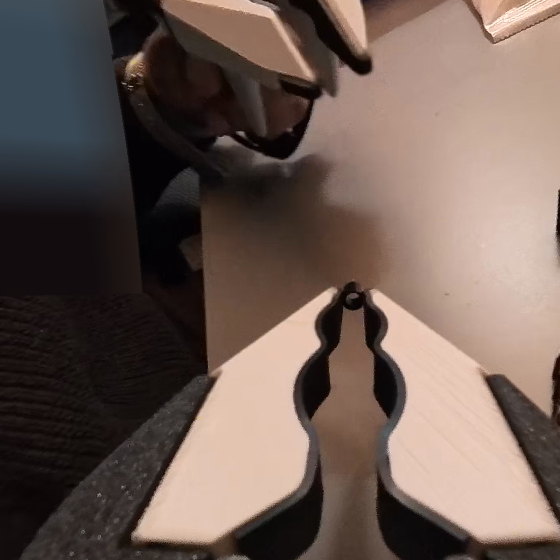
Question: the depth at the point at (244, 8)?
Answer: 14.9 centimetres

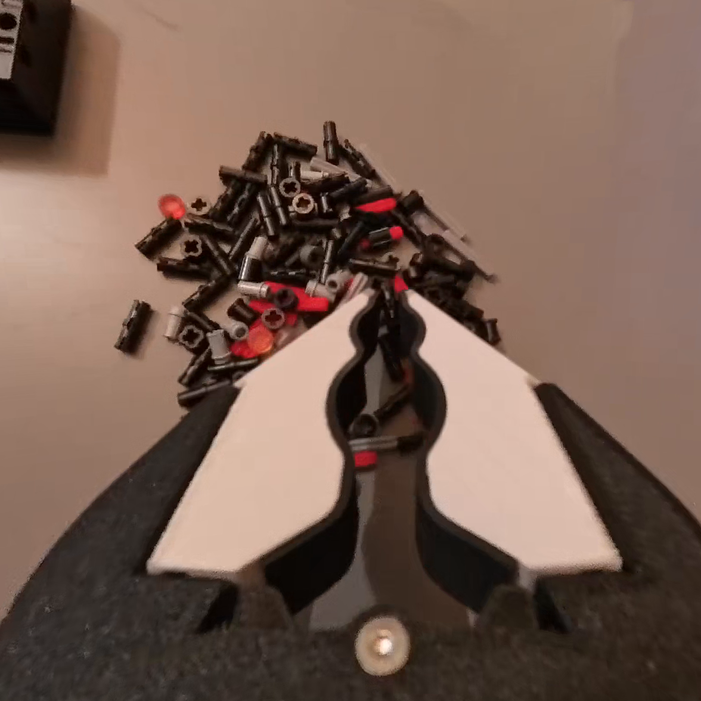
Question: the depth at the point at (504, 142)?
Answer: 18.8 centimetres

